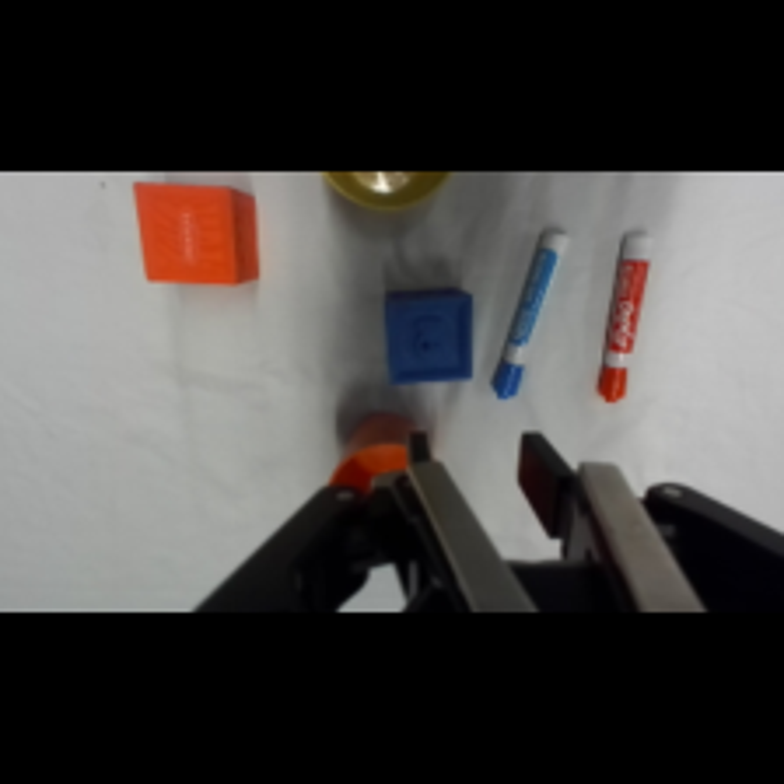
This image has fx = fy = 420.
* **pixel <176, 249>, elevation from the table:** 2 in.
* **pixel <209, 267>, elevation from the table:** 2 in.
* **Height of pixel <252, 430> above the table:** 0 in.
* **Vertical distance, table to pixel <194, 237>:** 2 in.
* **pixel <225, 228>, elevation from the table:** 2 in.
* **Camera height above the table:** 13 in.
